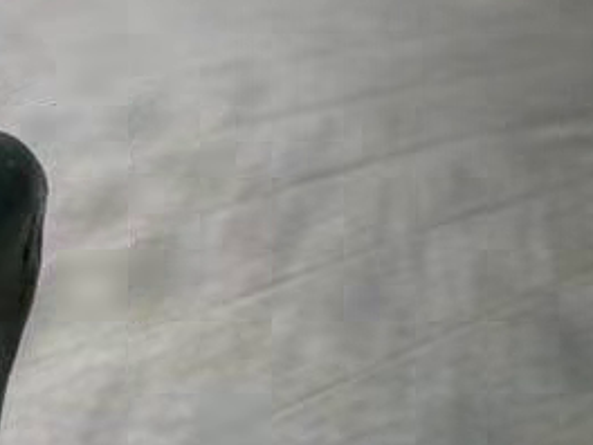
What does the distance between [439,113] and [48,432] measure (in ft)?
1.714

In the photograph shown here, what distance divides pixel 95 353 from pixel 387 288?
8.74 inches

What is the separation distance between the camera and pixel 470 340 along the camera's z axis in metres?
0.664

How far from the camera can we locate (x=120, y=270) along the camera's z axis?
2.183 ft

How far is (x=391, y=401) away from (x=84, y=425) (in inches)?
7.72

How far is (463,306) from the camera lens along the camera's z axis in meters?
0.691

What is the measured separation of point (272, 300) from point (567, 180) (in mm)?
342

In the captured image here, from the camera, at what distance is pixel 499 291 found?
712 millimetres

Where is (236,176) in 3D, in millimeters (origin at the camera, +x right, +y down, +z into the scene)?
(-50, -40, 779)

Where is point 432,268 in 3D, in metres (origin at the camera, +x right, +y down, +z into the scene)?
(0.106, 0.035, 0.721)

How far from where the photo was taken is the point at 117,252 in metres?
0.680

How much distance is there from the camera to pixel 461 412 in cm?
61.1

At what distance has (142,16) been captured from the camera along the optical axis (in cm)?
98.6

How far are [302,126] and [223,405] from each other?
0.344 meters

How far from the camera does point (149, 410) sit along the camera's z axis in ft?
1.886

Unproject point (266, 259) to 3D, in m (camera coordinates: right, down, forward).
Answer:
(-0.023, 0.027, 0.700)

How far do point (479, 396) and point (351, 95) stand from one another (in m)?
0.387

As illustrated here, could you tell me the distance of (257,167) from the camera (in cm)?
79.2
